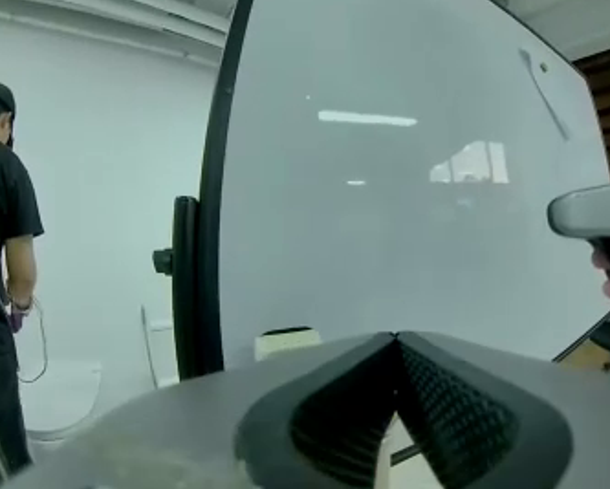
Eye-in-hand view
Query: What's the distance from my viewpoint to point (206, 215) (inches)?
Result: 10.2 in
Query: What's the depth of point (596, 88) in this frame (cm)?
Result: 135.8 cm
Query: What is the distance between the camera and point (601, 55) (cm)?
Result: 113.9 cm
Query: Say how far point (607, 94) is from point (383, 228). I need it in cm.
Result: 309.1 cm
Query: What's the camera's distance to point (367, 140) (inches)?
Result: 12.2 in
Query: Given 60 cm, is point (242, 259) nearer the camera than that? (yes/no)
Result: Yes
